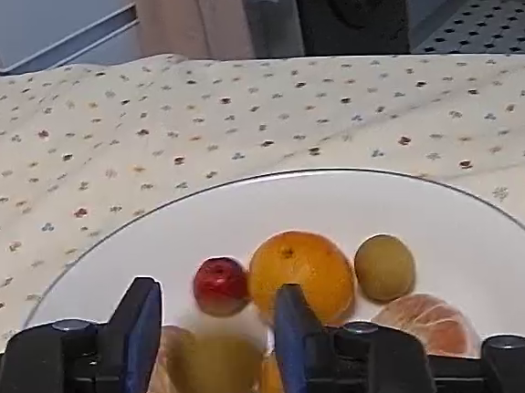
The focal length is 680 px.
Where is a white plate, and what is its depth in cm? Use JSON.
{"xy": [477, 257], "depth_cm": 25.8}
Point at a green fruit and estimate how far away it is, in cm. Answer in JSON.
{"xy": [385, 270], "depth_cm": 26.8}
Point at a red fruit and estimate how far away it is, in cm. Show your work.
Location: (218, 286)
Opposite edges: (216, 258), (223, 316)
Size in pixels = sqrt((223 - 216)^2 + (316 - 258)^2) = 58 px
Physical size ≈ 2.5 cm
Depth = focal length * physical size / size in pixels = 680 * 2.5 / 58 = 29.3 cm
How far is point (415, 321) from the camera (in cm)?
24.0
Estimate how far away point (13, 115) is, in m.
0.560
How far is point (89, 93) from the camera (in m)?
0.549
